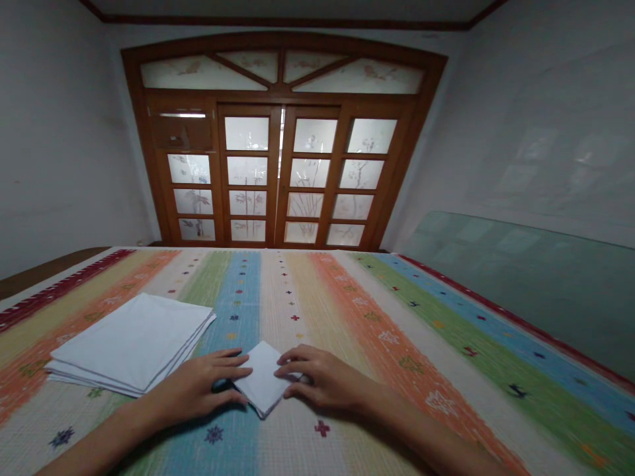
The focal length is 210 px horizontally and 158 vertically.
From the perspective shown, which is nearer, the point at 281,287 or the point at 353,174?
the point at 281,287

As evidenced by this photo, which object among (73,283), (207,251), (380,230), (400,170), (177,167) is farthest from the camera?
(380,230)

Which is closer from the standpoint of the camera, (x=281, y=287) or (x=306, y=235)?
(x=281, y=287)

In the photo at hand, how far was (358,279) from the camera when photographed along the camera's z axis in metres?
0.775

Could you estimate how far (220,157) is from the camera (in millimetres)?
1881

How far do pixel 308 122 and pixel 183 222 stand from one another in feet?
6.300

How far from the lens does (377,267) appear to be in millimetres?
906

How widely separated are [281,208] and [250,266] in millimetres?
1693

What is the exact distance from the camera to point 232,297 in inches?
21.18

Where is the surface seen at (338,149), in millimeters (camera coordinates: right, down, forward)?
(189, -1143, 2125)

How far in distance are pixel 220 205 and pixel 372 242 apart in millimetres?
1941

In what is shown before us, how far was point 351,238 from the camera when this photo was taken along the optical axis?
8.951 feet

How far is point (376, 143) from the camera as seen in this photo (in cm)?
212.9

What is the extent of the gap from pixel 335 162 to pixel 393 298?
1.973 metres

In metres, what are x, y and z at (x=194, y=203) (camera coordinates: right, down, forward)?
(-1.378, -0.524, 2.083)

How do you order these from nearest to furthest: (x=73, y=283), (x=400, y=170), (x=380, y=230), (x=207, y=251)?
(x=73, y=283) → (x=207, y=251) → (x=400, y=170) → (x=380, y=230)

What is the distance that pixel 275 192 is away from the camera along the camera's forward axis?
2.192 meters

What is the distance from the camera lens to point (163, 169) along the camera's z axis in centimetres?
181.9

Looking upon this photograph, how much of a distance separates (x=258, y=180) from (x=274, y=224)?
2.190ft

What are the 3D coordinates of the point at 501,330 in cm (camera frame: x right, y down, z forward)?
(43.6, 30.4, 62.8)

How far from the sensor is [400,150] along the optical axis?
2.216 meters

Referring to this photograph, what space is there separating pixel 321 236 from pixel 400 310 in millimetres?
2085

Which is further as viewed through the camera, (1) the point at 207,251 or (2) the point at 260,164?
(2) the point at 260,164
